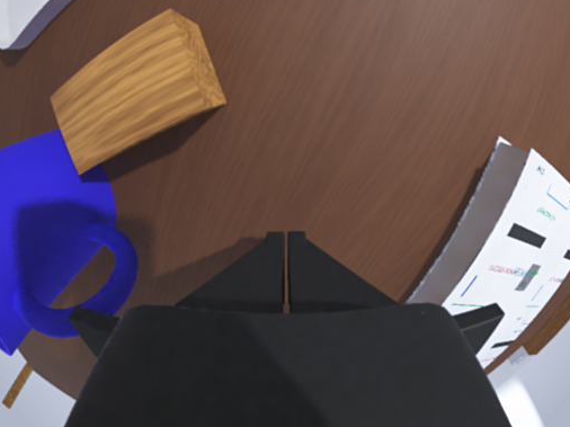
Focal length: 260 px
How far should you strafe to line up with the spot at 211,135? In centimetres, please. Answer in JSON. Positive means right.
=> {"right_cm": -3.1}
How far is the block from the end effector fingertips? In centimetres, please. Answer in JSON.
=> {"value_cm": 8.1}
Quick check: fingertips to the spot at 486,76, along the approach axis, how far? In centimetres, please. Answer in JSON.
=> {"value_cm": 1.4}
How does the arm need to move the fingertips, in the gripper frame, to reach the book? In centimetres, please. Answer in JSON. Count right and up and forward as positive.
=> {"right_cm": 11.6, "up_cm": -0.3, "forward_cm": -1.0}
After a 4 centimetres push forward along its pointing axis, is the end effector still shy of the spot at 211,135? Answer in JSON.
=> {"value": false}
